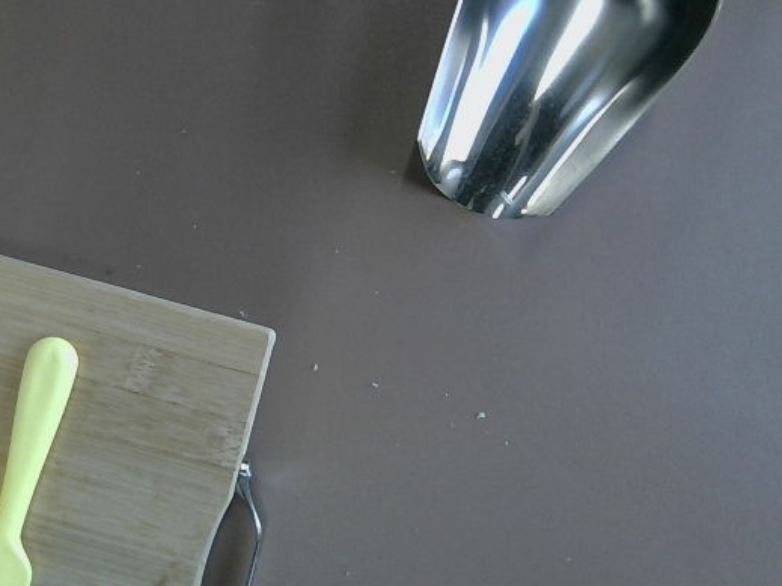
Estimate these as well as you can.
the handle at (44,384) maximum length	9.3 cm
